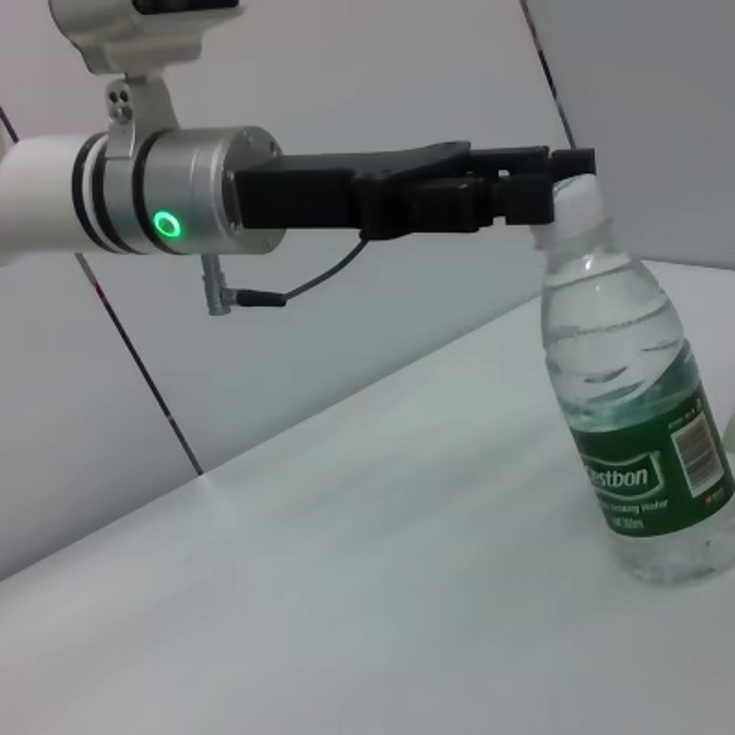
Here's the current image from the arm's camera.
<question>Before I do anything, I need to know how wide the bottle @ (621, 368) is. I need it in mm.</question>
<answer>59</answer>
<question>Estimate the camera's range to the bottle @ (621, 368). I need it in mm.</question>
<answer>454</answer>
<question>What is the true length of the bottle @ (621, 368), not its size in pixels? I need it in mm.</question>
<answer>176</answer>
